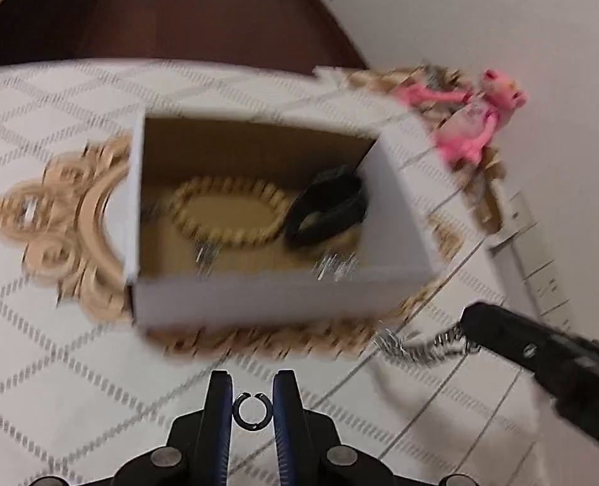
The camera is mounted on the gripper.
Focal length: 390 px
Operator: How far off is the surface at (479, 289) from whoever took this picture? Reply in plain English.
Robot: The depth of the surface at (479, 289) is 34.5 centimetres.
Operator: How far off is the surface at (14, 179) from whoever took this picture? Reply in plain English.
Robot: The depth of the surface at (14, 179) is 23.8 centimetres.
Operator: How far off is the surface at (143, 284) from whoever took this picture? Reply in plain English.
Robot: The depth of the surface at (143, 284) is 16.5 centimetres.
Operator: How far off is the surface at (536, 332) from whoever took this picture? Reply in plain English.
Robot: The depth of the surface at (536, 332) is 13.9 centimetres.
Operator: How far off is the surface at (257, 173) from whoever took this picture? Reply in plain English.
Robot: The depth of the surface at (257, 173) is 29.4 centimetres.
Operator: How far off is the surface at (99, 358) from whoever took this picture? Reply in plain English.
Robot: The depth of the surface at (99, 358) is 19.9 centimetres.
